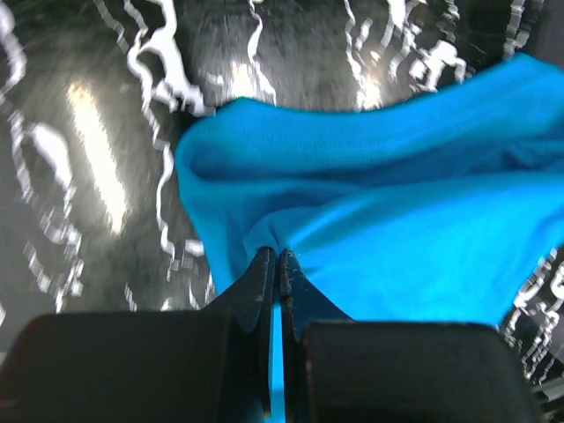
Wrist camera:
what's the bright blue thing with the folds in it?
it's a piece of cloth, maybe a towel.
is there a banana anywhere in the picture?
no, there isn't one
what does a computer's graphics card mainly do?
it mainly handles drawing the images that get shown on the screen.
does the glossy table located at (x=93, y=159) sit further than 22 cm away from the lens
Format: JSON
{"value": false}
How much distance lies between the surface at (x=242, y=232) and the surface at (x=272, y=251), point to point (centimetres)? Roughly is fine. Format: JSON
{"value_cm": 4}
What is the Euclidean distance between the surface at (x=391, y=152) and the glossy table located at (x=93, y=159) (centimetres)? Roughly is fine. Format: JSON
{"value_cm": 14}
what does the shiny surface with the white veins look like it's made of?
it looks like dark polished marble, or something made to look like it.
